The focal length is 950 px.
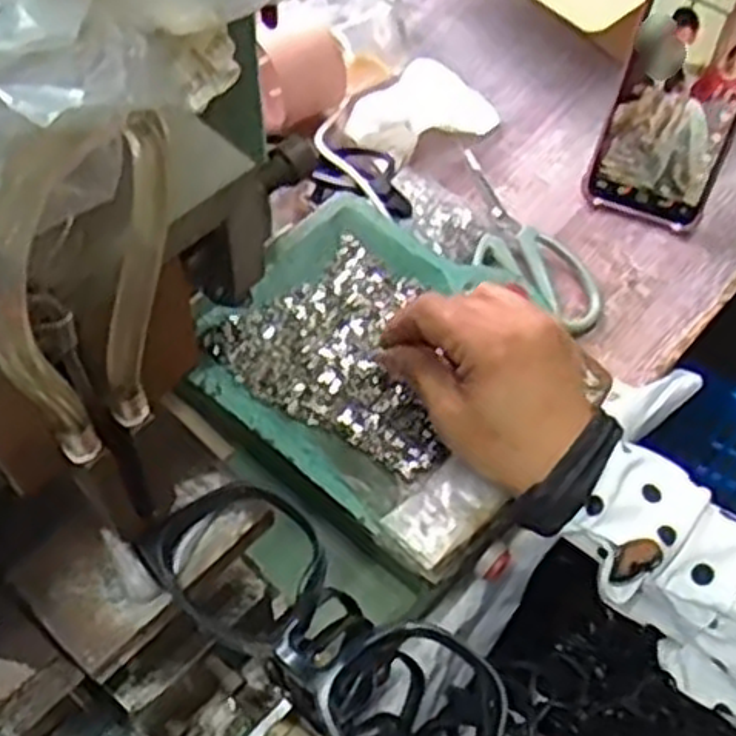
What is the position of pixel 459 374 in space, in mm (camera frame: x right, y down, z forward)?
(42, 4, 434)

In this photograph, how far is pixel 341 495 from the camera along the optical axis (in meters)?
0.445

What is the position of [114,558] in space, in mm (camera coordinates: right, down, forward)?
(-81, 61, 303)

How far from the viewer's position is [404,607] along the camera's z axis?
44.9 cm

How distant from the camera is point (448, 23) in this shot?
2.480ft

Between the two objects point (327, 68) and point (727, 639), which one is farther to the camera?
point (327, 68)

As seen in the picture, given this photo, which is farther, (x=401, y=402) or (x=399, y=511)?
(x=401, y=402)

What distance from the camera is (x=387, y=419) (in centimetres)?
48.4

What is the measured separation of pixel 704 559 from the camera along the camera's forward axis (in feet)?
1.339

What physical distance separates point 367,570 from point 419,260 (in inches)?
6.92

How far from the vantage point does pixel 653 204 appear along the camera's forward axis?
0.641m

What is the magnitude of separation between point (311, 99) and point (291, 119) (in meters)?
0.020

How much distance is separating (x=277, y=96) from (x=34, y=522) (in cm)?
40.2

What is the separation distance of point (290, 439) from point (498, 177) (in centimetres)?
29.8

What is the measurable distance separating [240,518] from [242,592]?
0.063 metres

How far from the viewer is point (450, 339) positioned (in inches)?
16.86

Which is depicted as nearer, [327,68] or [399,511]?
[399,511]

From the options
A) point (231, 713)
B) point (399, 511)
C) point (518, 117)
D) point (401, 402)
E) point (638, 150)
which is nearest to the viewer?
point (231, 713)

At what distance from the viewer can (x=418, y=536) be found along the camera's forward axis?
0.431m

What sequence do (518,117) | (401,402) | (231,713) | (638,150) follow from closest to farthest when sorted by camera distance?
(231,713) < (401,402) < (638,150) < (518,117)

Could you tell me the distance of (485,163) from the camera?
2.222 ft

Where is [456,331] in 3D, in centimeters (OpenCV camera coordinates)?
(3.9, -1.5, 42.5)

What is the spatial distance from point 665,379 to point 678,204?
130 mm
